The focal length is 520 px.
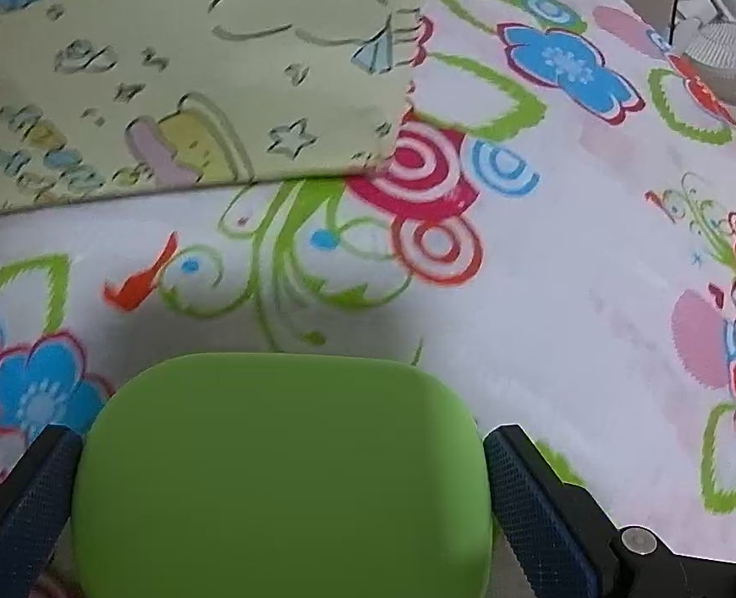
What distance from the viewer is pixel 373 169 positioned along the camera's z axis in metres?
0.170

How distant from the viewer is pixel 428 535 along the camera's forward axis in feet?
0.330

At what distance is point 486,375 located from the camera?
0.145 m

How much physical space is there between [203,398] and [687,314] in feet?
0.546

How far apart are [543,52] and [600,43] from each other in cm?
5.7

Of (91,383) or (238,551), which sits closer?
(238,551)

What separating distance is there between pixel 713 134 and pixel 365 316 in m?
0.236

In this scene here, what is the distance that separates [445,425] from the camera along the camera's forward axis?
11.4cm

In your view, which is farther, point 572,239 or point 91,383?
point 572,239

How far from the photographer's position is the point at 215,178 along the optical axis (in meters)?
0.156

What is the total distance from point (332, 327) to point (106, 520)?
80 millimetres

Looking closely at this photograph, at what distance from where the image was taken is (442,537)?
101mm

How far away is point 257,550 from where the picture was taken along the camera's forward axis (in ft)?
0.307

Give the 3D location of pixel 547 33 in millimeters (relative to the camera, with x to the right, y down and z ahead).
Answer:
(107, -146, 255)

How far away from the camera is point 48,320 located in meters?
0.133

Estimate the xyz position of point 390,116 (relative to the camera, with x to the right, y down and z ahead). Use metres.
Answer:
(0.008, -0.054, 0.149)

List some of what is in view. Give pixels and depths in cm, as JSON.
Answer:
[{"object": "white cloth", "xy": [584, 300], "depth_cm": 16.3}, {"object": "green rounded-rectangle case", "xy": [279, 512], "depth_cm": 9.8}, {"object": "pale yellow fabric storage box", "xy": [118, 63], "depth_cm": 10.9}]

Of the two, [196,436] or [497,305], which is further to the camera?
[497,305]
